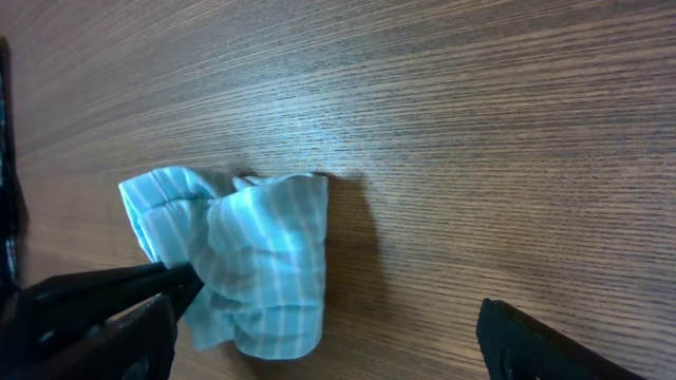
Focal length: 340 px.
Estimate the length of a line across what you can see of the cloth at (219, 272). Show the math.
True span ≈ 10.0 cm
Opposite edges: (216, 344), (225, 176)
Apparent span = sqrt((225 - 216)^2 + (344 - 176)^2) = 168 px
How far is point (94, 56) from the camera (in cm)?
32.1
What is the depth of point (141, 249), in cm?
30.9
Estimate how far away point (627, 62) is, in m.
0.121
